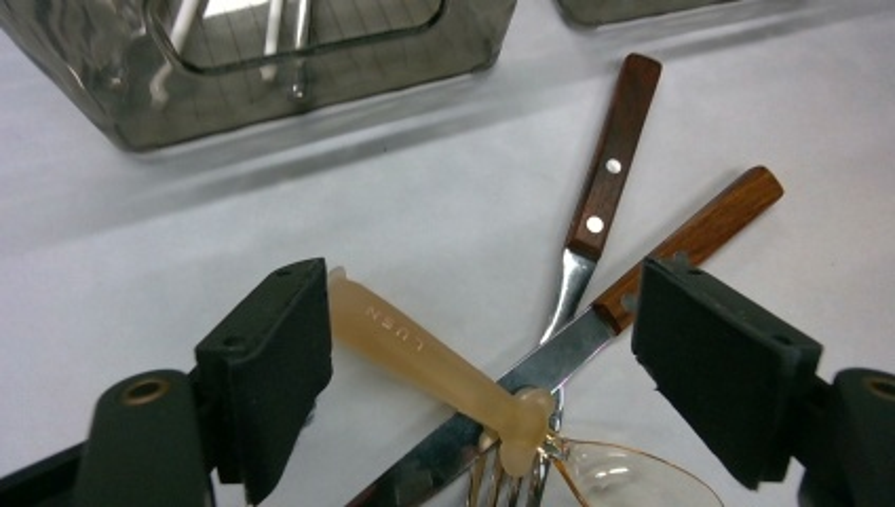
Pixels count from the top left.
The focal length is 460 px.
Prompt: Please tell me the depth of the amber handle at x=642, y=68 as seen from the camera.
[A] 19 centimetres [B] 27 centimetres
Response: [A] 19 centimetres

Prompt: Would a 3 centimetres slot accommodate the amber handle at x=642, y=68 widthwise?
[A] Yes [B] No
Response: [A] Yes

